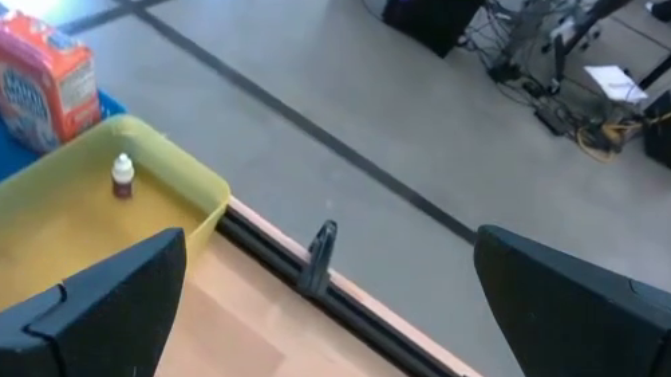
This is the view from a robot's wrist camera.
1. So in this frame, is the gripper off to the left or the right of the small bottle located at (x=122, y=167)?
Right
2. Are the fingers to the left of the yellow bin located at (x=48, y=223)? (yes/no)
No
